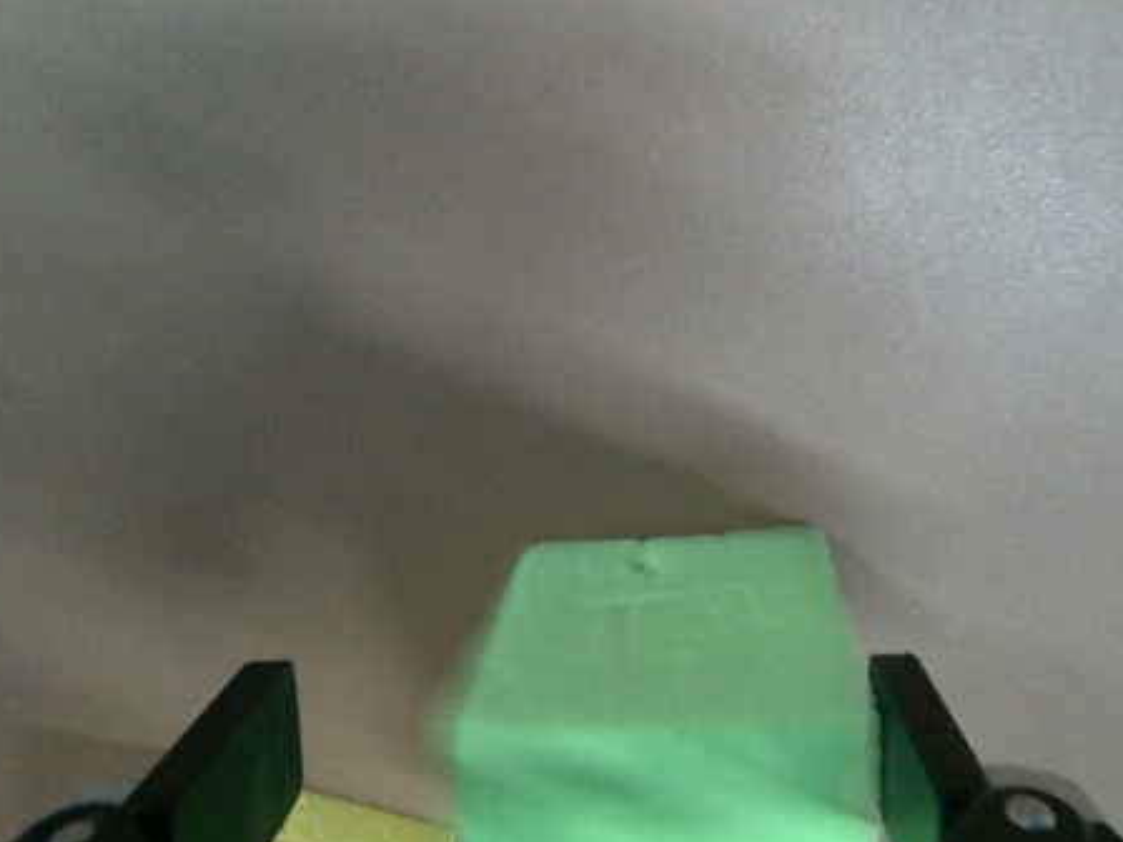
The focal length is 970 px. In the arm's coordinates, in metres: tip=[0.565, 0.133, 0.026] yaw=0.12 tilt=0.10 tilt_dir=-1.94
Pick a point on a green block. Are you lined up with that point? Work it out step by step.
Green block: at (658, 717)
Going straight down, the gripper lands at: (586, 670)
Error right in the image ≈ 0.014 m
Error up in the image ≈ 0.012 m, ignoring height (the point only appears below the landing spot because of the viewpoint)
Image right, in the arm's axes = (cos(yaw), sin(yaw)) = (cos(0.12), sin(0.12)) = (0.993, 0.120)
Image up, in the arm's axes = (-sin(yaw), cos(yaw)) = (-0.120, 0.993)
Move = error right * image right + error up * image up = 0.014 * (0.993, 0.120) + 0.012 * (-0.120, 0.993) = (0.012, 0.014) m
Goal = tip + move = (0.565, 0.133) + (0.012, 0.014) = (0.577, 0.147) m
Length of the move = sqrt(0.012^2 + 0.014^2) = 0.018 m
Lined up (within 0.02 m)? 0.018 < 0.02, so yes
